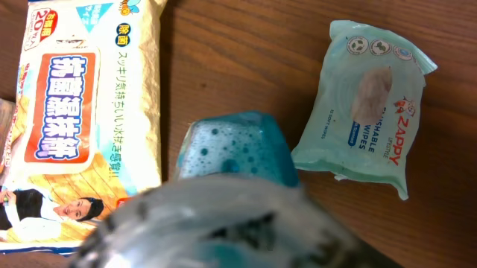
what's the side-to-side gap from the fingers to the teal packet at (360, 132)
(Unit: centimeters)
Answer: Right by 8.3 cm.
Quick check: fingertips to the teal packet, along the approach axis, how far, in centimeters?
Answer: 7.6 cm.
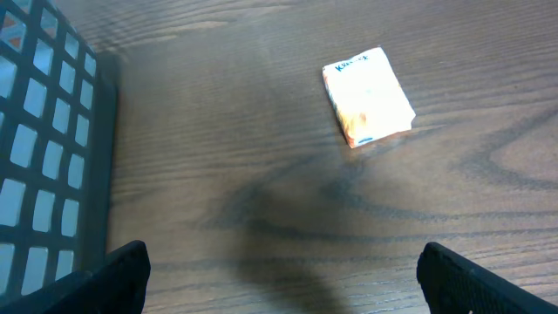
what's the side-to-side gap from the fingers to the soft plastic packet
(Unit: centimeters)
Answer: Right by 7.6 cm.
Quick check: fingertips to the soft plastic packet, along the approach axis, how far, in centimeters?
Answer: 14.6 cm.
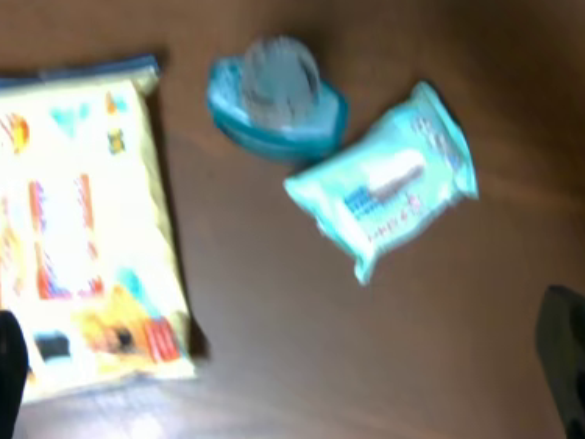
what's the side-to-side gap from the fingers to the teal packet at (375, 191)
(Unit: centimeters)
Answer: Right by 7.1 cm.
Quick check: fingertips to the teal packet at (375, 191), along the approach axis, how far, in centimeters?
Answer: 22.5 cm.
